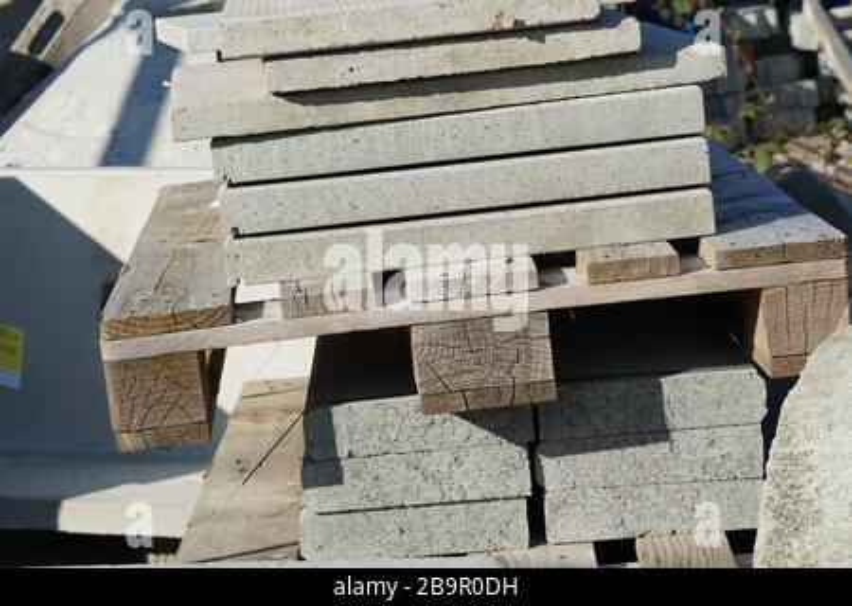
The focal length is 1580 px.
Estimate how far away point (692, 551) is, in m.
3.298
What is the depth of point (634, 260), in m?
3.080
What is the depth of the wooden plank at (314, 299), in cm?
306.1
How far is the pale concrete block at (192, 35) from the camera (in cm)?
323.0
